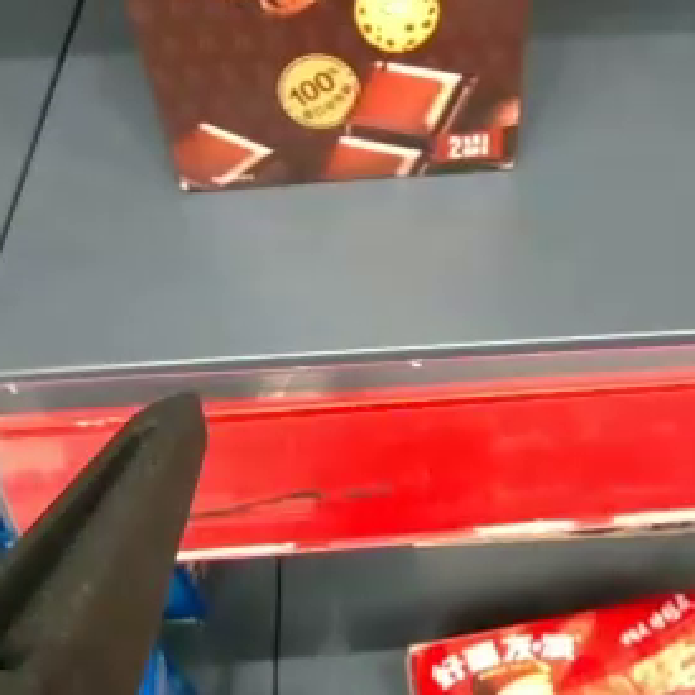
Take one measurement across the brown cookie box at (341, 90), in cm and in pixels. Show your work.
Physical span ≈ 9.1 cm
Opposite edges: (155, 90), (519, 90)
Apparent span = 519 − 155 = 364 px
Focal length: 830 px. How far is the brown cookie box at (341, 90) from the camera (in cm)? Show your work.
Depth = focal length × physical span / apparent span = 830 × 9.1 / 364 = 20.8 cm
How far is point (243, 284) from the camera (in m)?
0.20
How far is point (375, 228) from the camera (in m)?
0.22
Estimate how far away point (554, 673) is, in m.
0.48
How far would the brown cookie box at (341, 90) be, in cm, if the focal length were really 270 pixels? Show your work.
Depth = focal length × physical span / apparent span = 270 × 9.1 / 364 = 6.8 cm
